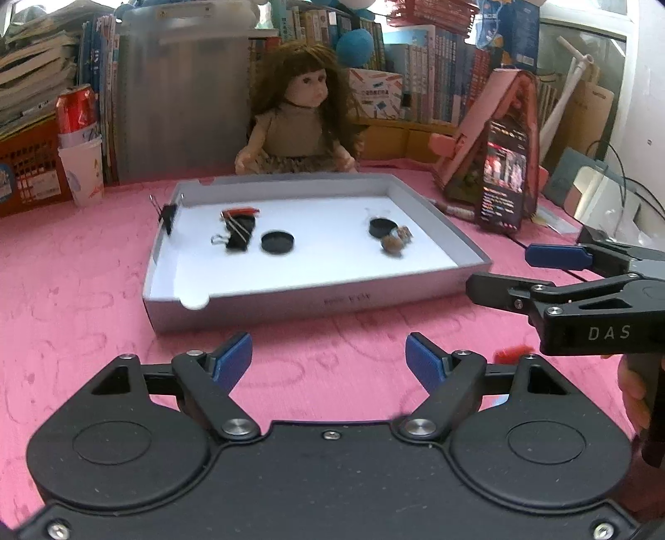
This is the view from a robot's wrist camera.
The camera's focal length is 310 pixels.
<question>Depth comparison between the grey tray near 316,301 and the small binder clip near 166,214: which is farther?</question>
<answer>small binder clip</answer>
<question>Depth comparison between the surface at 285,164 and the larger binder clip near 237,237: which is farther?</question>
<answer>surface at 285,164</answer>
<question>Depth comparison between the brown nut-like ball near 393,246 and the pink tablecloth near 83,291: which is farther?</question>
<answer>brown nut-like ball</answer>
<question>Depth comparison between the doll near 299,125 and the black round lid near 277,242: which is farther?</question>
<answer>doll</answer>
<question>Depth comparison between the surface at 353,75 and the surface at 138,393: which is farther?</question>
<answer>surface at 353,75</answer>
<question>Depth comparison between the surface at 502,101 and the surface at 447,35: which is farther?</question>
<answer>surface at 447,35</answer>
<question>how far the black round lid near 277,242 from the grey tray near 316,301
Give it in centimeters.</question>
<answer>10.9</answer>
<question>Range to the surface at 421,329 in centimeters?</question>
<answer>24.1</answer>
